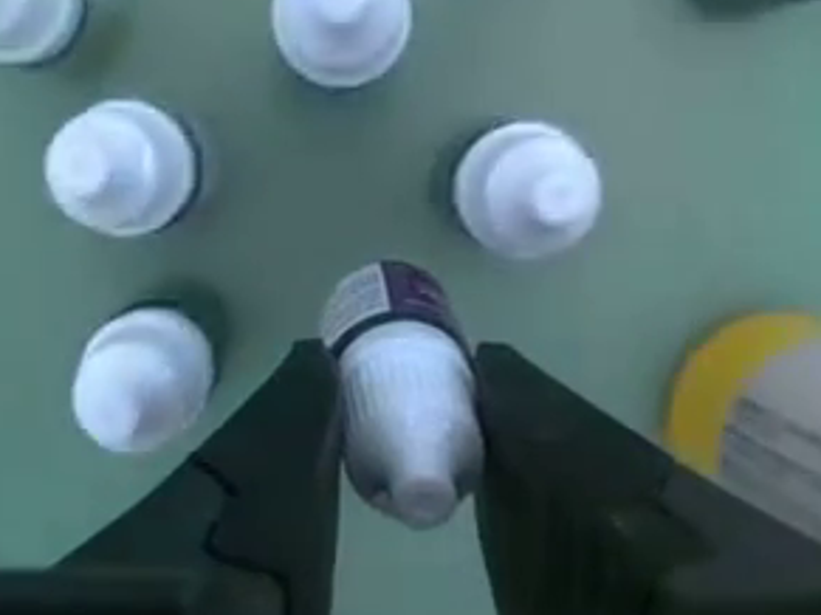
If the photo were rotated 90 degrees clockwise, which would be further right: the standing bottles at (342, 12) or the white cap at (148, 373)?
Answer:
the standing bottles
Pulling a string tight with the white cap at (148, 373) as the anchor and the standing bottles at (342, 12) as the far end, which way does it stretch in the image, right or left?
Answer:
right
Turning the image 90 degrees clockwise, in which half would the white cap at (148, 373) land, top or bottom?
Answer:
top
